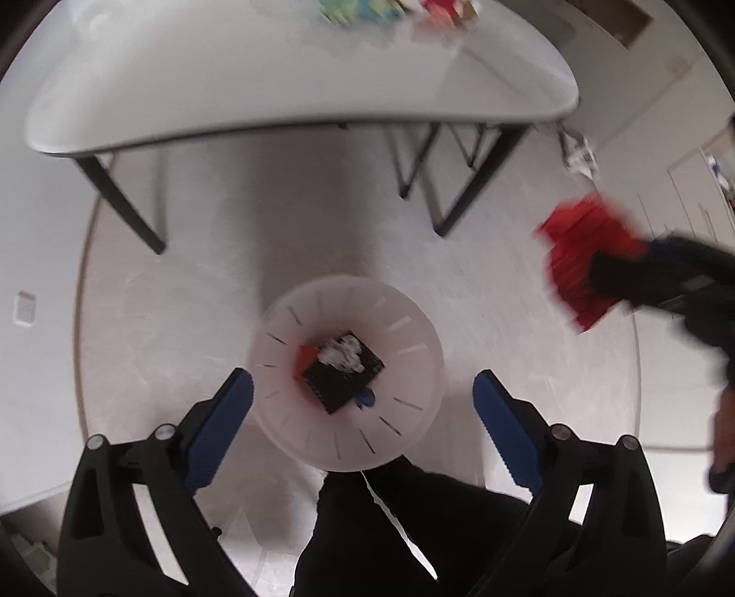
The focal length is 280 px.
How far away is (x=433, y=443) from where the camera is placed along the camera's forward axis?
843 millimetres

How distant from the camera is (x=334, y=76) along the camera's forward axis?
0.160 meters

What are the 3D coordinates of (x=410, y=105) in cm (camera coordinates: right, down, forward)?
(3.3, -13.4, 16.2)

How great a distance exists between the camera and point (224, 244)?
0.881 m

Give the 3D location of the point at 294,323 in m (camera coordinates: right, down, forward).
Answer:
(-0.102, 0.037, 0.411)

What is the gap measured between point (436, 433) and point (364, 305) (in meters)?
0.670

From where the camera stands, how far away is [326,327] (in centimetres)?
46.6

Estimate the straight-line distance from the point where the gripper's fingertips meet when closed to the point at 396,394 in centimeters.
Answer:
34.7

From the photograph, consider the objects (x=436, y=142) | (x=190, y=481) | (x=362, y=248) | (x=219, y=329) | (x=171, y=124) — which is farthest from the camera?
(x=436, y=142)

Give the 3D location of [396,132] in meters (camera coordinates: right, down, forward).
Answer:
(0.149, -0.749, 1.116)

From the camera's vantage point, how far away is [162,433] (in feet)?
0.226

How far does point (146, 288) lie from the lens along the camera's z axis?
79.8 centimetres

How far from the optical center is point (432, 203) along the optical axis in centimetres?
104.3

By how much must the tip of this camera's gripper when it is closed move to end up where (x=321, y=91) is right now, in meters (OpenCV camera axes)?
(-0.028, -0.175, 0.022)

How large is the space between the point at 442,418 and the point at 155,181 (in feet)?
4.808

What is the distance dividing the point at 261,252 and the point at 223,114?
0.799 metres

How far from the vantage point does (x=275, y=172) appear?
0.976 meters

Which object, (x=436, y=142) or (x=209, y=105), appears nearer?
(x=209, y=105)

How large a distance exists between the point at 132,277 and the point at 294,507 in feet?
3.262

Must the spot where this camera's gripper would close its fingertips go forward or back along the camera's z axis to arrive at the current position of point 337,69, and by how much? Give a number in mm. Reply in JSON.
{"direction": "forward", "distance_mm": 33}

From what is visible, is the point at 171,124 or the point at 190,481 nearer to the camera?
the point at 190,481

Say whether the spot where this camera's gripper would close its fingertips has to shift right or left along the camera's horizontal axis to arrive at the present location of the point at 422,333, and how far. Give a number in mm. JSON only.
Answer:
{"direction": "right", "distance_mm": 80}

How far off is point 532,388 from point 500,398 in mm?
1089

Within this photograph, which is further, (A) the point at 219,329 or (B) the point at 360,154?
(B) the point at 360,154

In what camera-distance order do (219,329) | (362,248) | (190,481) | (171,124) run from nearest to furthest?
(190,481) < (171,124) < (219,329) < (362,248)

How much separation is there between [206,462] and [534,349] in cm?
117.5

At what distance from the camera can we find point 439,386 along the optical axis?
35.1 cm
